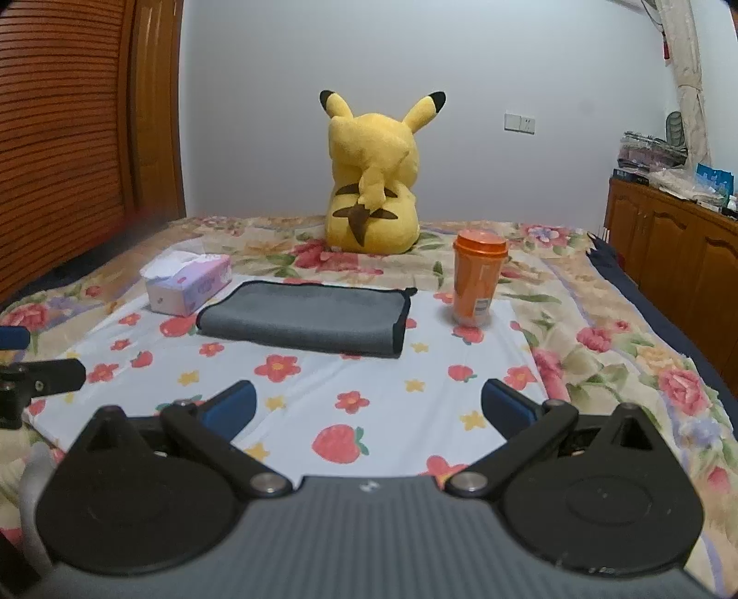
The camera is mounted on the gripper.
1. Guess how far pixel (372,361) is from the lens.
424 mm
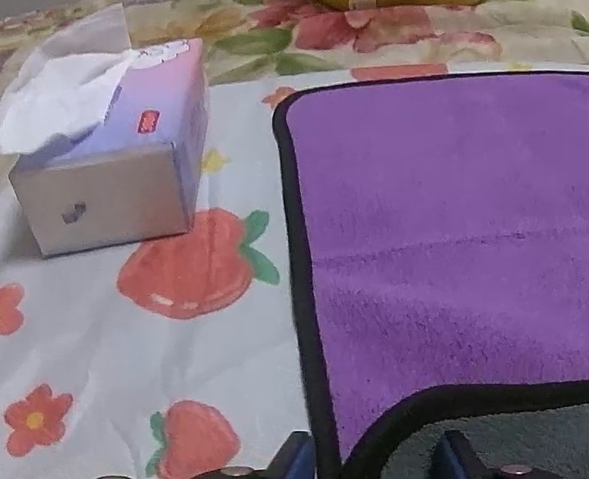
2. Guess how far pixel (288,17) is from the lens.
635 mm
